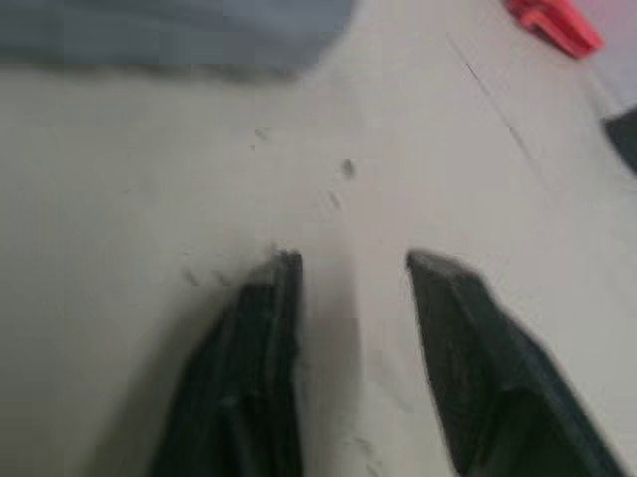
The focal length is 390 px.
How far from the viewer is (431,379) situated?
84 millimetres

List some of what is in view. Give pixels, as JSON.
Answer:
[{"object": "case", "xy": [169, 34]}]

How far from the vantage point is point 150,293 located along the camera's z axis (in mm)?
90

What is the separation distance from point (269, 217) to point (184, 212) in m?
0.025

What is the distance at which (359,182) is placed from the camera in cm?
14.9

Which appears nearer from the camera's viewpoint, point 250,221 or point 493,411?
point 493,411

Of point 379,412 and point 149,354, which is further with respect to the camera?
point 379,412

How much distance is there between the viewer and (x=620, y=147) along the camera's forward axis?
422 mm

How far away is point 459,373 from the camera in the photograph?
0.069 meters

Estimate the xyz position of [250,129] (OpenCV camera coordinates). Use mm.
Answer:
(-22, -36, 128)

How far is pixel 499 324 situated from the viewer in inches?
2.47

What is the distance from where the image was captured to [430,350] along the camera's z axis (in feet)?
0.277

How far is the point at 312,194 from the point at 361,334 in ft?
0.161

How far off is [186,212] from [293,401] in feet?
0.198

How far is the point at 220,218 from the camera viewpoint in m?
0.108

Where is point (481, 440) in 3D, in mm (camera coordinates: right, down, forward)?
(27, 33, 63)

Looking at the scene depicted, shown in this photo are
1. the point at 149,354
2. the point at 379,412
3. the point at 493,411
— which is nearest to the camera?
the point at 493,411
